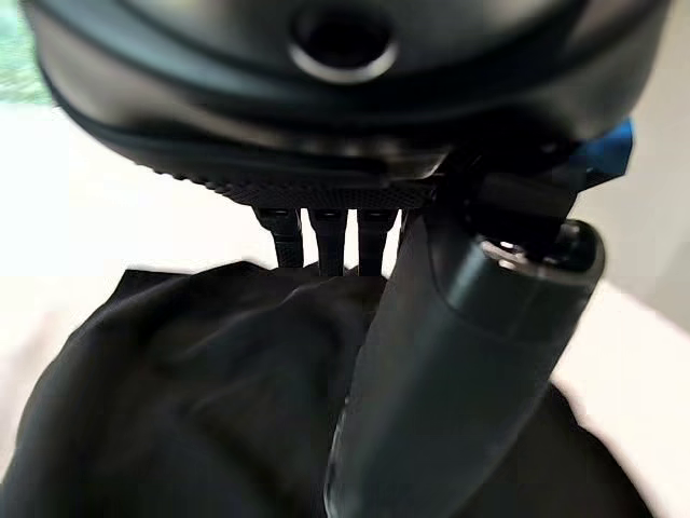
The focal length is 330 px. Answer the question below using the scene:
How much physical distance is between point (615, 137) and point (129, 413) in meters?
0.24

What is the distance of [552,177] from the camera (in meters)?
0.06

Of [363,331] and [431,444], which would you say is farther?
[363,331]

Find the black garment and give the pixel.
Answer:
(184,400)

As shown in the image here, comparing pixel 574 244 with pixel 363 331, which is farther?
pixel 363 331

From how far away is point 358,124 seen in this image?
5.4 cm

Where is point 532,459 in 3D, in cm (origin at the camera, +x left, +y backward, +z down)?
(-10.5, -20.0, 11.4)

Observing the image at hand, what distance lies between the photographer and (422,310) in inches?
2.77

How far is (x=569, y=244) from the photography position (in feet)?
0.21

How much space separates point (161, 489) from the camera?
0.529 ft

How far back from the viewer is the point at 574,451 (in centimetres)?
21.4

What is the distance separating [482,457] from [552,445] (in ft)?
0.57

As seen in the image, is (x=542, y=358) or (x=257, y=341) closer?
(x=542, y=358)

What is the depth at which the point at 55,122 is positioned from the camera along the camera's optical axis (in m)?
0.54

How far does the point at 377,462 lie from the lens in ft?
0.28

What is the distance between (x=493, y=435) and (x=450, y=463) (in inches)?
0.54

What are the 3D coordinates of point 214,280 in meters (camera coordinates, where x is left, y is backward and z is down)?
(0.115, -0.256, 0.006)

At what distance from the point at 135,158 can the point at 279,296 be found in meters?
0.20
